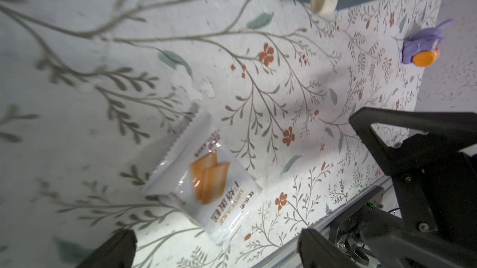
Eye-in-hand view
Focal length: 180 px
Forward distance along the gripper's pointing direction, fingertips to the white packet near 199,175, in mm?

32 millimeters

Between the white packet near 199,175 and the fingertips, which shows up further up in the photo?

the white packet near 199,175

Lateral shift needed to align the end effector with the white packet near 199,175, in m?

left 0.015 meters

